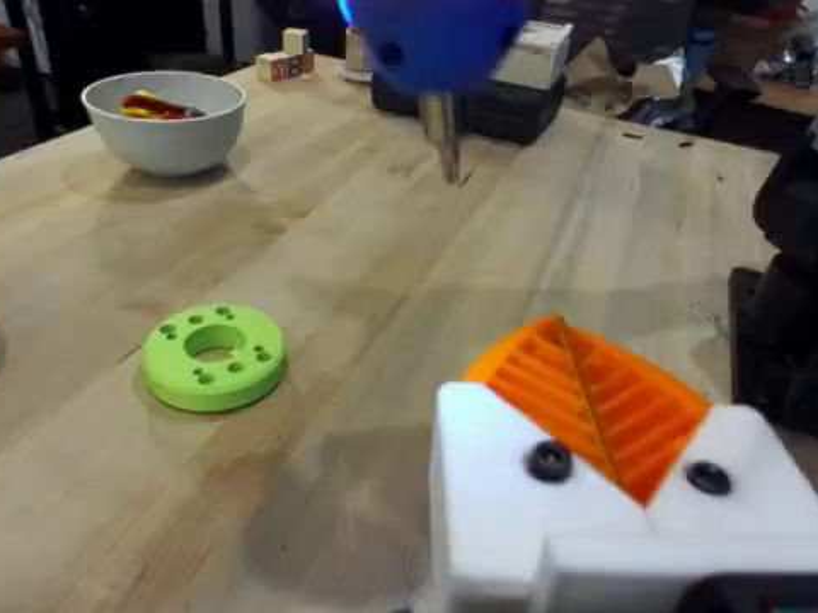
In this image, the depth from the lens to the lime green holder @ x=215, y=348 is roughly 41.7 centimetres.
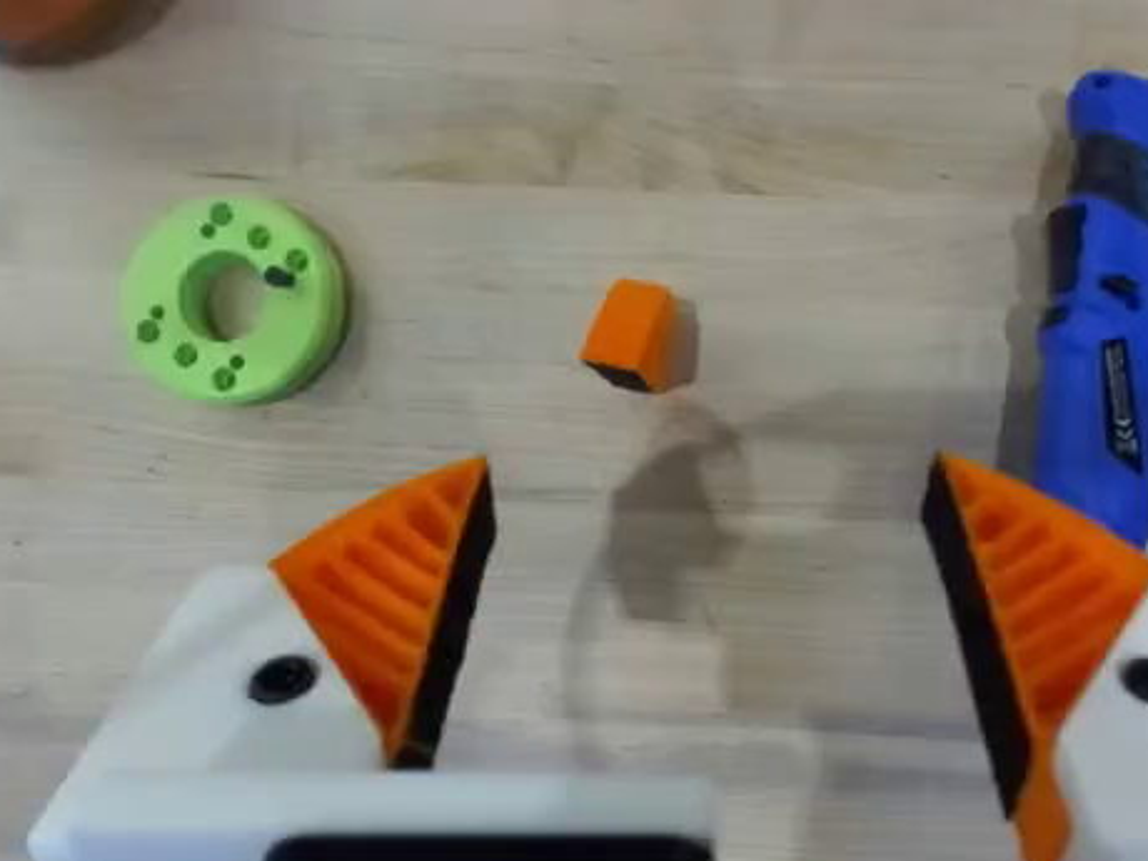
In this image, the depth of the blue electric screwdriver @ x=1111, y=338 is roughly 34.3 centimetres.
